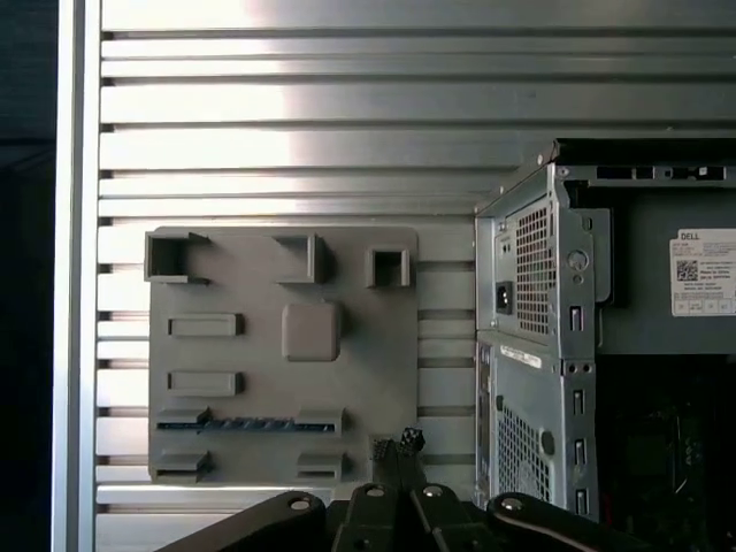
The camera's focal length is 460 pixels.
Tell me if the thin blue-dark strip at pixel 247,423 is nearer to the camera than 0.69 m. Answer: yes
Let me know the depth of the grey plate at pixel 380,345. Answer in m. Answer: 0.370 m
Can you tell how far pixel 21,181 is from the camera (m)? Answer: 1.185 m
How far away from the viewer does pixel 239,527 sit (m)? Answer: 0.097 m
Where along the depth axis is pixel 23,214, counting from the camera (m)? Answer: 1.182 m
